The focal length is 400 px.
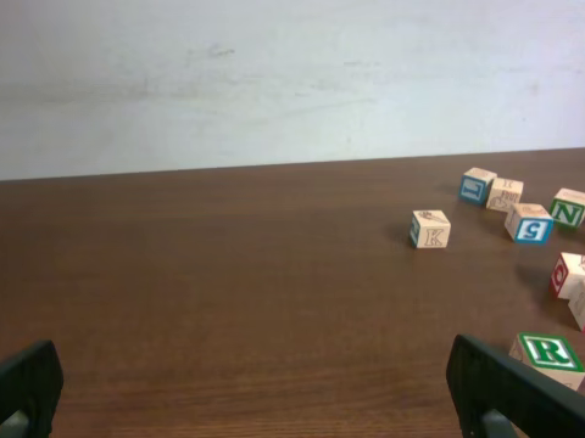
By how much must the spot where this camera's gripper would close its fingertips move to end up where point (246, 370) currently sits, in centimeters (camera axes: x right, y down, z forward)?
(-2.5, 7.9, 19.7)

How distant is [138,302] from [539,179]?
0.537 metres

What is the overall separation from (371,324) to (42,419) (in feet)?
0.924

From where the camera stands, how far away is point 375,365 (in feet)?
0.980

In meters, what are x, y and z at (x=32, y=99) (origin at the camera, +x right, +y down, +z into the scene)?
(-0.374, -0.173, 0.533)

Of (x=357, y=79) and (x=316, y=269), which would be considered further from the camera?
(x=357, y=79)

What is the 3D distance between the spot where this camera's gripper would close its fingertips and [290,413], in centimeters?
19.5

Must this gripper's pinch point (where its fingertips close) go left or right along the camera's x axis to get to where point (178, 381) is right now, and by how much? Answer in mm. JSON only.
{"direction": "left", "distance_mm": 74}

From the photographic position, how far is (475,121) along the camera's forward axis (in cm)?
62.2

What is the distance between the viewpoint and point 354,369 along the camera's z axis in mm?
295

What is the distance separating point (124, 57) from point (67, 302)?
34.4cm

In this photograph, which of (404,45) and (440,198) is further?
(404,45)

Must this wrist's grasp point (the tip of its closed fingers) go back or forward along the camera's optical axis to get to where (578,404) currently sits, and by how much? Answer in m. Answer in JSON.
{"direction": "back", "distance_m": 0.028}

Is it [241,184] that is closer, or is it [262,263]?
[262,263]

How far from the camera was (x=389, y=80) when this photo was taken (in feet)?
1.889

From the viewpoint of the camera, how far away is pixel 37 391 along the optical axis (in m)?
0.080

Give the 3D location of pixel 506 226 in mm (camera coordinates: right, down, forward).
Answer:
(232, 9, 452)

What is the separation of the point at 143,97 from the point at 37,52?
5.86 inches

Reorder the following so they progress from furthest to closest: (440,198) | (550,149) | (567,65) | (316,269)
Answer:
(550,149)
(567,65)
(440,198)
(316,269)

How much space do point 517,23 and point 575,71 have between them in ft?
0.400

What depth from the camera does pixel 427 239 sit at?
41.8 centimetres

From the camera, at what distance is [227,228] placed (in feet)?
1.526

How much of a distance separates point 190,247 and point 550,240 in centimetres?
38.4

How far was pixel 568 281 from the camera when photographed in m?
0.350

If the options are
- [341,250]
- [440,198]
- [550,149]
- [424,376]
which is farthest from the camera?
[550,149]

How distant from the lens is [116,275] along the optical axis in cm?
38.7

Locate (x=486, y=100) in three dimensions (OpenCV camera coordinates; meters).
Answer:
(0.284, -0.175, 0.607)
